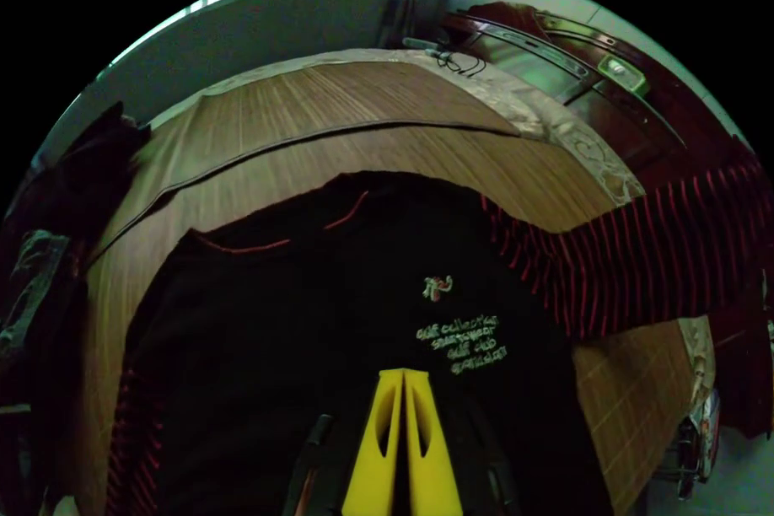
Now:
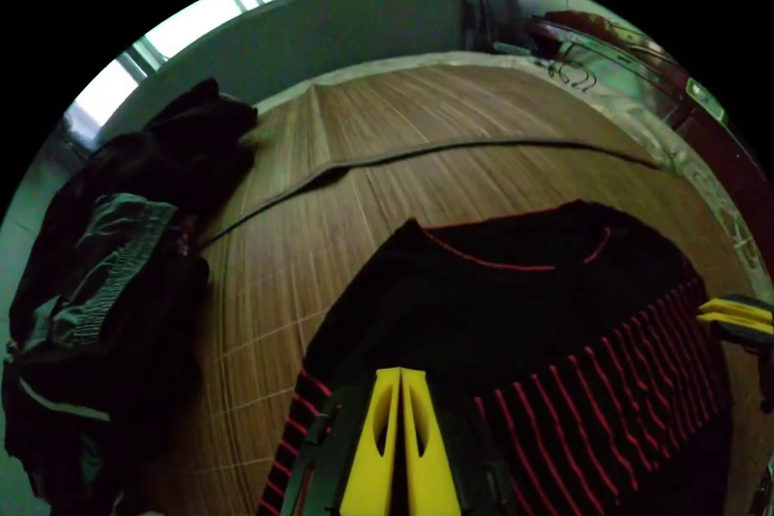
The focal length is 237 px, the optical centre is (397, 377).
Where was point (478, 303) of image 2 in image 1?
[219, 284]
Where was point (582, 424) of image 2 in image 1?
[295, 368]
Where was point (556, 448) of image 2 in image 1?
[270, 390]
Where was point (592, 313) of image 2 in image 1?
[320, 270]
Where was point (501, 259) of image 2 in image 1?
[248, 244]
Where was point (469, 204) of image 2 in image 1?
[245, 204]
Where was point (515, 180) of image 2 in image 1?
[297, 171]
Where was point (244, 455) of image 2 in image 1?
[106, 423]
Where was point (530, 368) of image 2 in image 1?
[249, 326]
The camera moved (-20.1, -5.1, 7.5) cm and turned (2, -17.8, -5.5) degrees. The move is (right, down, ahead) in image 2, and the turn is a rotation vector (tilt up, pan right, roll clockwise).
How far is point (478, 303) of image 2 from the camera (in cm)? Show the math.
In image 1: (219, 284)
Lens distortion: too large to triangulate
Depth by eye ≈ 21.0 cm
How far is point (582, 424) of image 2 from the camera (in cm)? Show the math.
In image 1: (295, 368)
Lens distortion: too large to triangulate
Depth by eye ≈ 17.9 cm
